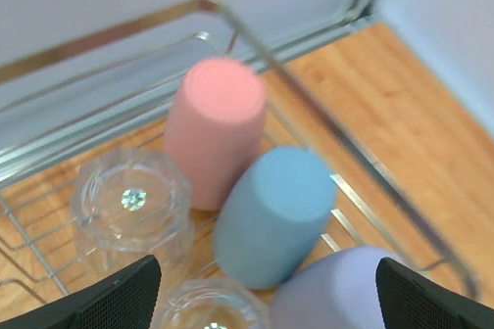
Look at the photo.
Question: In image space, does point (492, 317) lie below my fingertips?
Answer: yes

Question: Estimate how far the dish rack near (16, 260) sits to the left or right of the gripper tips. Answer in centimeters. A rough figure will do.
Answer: 20 to the left

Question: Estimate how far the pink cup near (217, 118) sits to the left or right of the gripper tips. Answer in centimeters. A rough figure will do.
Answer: 3 to the left

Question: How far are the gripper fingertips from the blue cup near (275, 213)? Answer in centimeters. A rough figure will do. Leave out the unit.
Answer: 7

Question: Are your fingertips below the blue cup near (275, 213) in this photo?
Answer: yes

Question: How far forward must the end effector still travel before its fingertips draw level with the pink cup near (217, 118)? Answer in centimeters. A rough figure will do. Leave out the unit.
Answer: 11

